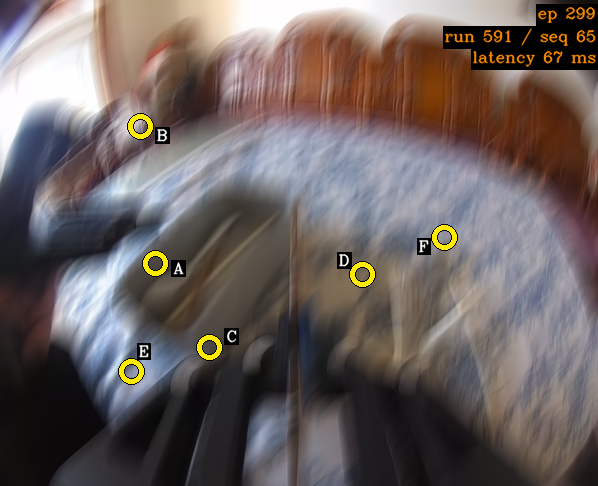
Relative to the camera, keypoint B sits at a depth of 1361 millimeters.
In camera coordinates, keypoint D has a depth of 237 millimeters.
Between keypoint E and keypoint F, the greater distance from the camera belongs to keypoint F.
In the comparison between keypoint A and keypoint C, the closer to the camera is keypoint C.
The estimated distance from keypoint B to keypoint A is 1924 millimeters.
